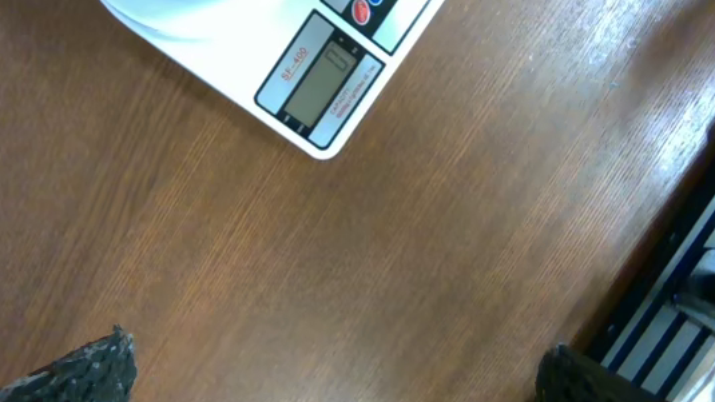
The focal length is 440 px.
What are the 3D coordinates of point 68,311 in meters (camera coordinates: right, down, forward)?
(-0.201, 0.077, 0.291)

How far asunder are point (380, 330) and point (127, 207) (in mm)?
193

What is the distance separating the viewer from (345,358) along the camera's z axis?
0.305m

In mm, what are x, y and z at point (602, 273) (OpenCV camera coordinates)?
(174, 52, 312)

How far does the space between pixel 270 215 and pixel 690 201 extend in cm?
29.4

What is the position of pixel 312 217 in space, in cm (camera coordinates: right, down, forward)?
(-3.1, 1.1, 29.7)

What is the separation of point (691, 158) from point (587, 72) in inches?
3.85

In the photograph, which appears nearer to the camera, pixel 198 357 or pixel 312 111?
pixel 312 111

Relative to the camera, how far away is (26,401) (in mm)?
62

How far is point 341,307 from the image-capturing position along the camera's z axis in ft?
0.991

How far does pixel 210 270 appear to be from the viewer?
0.967 feet

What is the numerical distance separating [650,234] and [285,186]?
0.855 feet

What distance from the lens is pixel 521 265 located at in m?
0.308

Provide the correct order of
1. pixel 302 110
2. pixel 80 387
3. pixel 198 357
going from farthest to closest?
pixel 198 357, pixel 302 110, pixel 80 387

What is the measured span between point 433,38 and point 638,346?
253 mm

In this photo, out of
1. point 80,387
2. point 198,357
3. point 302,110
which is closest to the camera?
point 80,387

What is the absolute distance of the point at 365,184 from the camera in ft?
0.976

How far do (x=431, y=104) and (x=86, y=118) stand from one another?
231mm

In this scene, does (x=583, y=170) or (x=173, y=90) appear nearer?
(x=173, y=90)

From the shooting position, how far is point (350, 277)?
11.85 inches

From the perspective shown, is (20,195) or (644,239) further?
(644,239)

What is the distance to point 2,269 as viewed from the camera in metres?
0.286

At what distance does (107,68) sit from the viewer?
28.2cm
